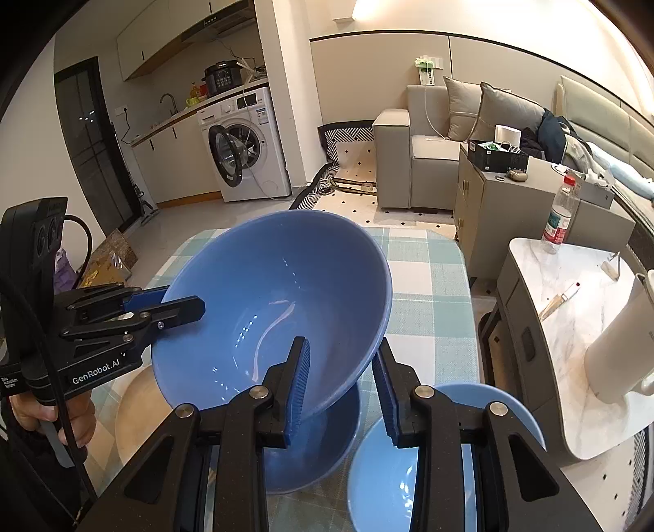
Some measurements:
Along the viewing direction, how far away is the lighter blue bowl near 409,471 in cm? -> 18.8
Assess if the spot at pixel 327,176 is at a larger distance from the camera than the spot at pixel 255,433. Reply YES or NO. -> YES
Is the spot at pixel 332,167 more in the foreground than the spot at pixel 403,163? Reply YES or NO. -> NO
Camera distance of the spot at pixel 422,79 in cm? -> 124.8
